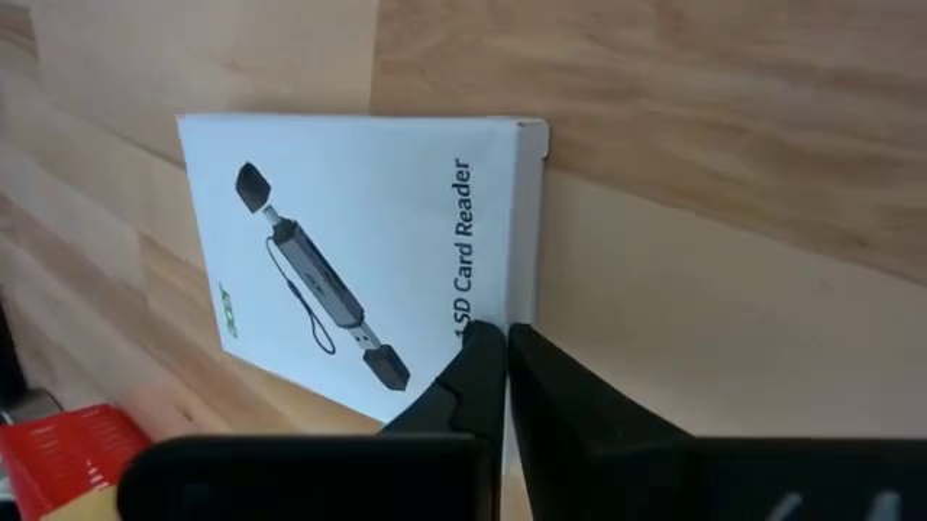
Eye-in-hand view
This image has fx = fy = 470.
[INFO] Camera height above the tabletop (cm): 9.3
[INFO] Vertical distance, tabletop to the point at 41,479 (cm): 4.9
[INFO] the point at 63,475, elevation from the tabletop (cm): 4.1
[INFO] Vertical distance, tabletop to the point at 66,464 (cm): 3.7
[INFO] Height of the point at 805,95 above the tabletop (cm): 0.0
